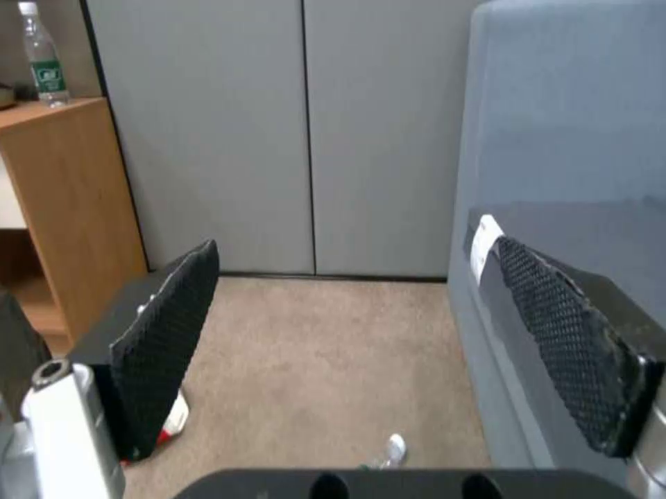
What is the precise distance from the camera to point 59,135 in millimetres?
756

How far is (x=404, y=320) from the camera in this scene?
0.894 meters

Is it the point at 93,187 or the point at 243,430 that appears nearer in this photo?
the point at 243,430

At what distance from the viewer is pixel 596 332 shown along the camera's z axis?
0.075m

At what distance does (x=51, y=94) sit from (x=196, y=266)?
98.2 centimetres

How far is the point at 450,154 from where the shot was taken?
2.849 feet

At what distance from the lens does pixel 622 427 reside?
69 mm

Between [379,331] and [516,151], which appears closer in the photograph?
[516,151]

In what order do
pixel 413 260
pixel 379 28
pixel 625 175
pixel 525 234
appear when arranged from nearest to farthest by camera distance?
pixel 525 234 < pixel 625 175 < pixel 379 28 < pixel 413 260

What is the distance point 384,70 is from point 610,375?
822 mm

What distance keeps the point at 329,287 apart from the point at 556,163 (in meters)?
0.610

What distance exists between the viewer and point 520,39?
0.647 metres

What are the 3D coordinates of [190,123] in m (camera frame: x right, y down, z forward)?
(-0.390, -0.254, 0.906)

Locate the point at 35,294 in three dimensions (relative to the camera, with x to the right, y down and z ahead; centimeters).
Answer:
(-81.3, 9.4, 90.4)

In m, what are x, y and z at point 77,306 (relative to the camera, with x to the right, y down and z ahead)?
(-0.619, 0.106, 0.802)

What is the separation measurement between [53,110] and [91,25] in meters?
0.212

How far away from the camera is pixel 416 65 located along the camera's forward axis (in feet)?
2.636

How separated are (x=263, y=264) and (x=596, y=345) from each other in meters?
1.006

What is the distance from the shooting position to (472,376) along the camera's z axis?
0.710m

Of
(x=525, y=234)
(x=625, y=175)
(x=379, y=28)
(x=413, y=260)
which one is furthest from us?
(x=413, y=260)

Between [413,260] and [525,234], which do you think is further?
[413,260]

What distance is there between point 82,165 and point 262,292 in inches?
20.05

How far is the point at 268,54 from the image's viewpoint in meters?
0.828
